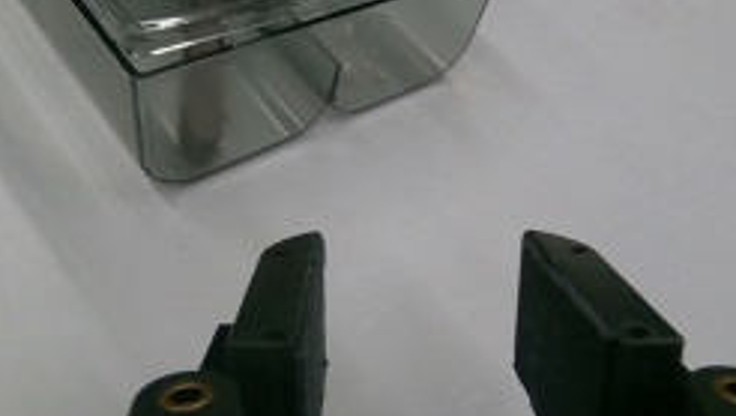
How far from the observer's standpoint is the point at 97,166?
7.03 inches

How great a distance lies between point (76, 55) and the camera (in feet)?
0.568

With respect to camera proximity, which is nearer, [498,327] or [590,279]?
[590,279]

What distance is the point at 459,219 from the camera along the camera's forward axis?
196mm

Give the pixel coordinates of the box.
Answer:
[243,1]

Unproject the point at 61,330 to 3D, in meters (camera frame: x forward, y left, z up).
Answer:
(0.149, 0.071, -0.028)

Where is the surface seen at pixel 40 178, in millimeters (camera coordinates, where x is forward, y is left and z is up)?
(172, 87, 8)

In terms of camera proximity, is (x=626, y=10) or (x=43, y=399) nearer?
(x=43, y=399)

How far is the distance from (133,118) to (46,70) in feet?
0.208

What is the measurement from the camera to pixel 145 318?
0.155 meters

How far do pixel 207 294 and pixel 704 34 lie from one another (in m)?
0.250

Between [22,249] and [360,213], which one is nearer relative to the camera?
[22,249]

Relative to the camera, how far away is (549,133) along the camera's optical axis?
0.749 feet

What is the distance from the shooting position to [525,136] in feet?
0.738

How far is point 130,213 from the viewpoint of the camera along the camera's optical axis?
17.1cm

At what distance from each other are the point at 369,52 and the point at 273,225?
5.7 cm

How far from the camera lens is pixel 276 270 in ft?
0.295

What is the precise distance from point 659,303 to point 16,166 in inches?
7.33
